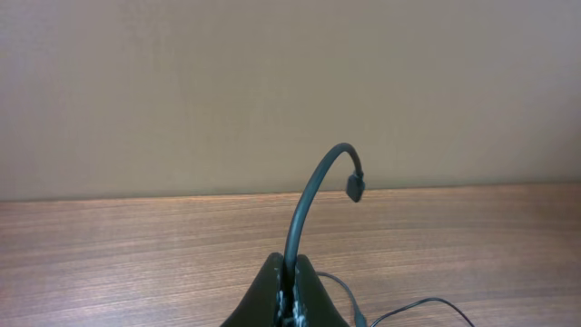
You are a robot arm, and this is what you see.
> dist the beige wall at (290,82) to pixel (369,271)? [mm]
Around 318mm, point to point.
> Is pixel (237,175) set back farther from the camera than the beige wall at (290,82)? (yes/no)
yes
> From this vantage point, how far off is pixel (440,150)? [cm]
Approximately 56.9cm.
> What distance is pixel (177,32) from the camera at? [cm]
Roughly 36.2cm.
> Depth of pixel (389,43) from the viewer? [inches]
Pixel (389,43) sits about 16.0in away.
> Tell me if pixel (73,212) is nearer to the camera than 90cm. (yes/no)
yes
